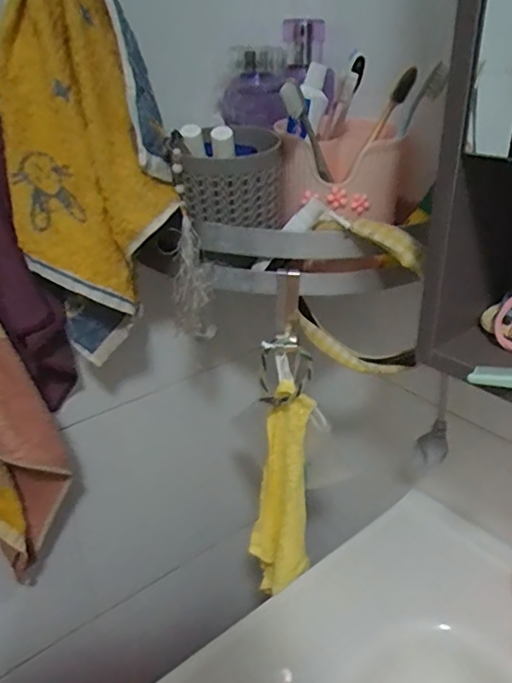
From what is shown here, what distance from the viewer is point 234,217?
19.05 inches

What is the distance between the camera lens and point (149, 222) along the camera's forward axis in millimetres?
451

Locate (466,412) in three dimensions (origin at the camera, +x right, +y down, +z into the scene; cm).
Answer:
(21.2, 7.1, 54.3)

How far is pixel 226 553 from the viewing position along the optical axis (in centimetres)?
84.0

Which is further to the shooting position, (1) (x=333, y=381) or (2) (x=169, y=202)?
(1) (x=333, y=381)

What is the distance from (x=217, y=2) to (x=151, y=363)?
1.181 feet

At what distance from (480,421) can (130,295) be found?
0.356 meters

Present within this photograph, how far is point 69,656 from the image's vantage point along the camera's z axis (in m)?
0.729

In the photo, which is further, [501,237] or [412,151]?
[412,151]

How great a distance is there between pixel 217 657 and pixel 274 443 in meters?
0.202

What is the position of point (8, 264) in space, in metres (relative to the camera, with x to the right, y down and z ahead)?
(-0.197, -0.061, 0.471)

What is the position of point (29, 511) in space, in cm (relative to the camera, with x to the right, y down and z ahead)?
(-22.2, 16.9, 55.8)

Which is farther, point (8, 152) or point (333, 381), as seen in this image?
point (333, 381)

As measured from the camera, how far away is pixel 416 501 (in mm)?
658

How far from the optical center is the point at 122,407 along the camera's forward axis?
2.136 ft

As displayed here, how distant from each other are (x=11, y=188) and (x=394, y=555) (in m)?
0.518

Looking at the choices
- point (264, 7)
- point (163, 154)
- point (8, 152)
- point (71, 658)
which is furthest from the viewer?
point (71, 658)

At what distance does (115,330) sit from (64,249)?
92 millimetres

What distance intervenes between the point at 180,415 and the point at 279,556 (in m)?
0.226

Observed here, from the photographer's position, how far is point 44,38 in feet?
1.374

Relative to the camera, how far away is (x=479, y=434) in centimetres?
54.5

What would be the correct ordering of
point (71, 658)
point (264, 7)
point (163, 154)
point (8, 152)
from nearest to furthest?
point (8, 152), point (163, 154), point (264, 7), point (71, 658)

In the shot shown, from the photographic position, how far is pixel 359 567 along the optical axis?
591mm
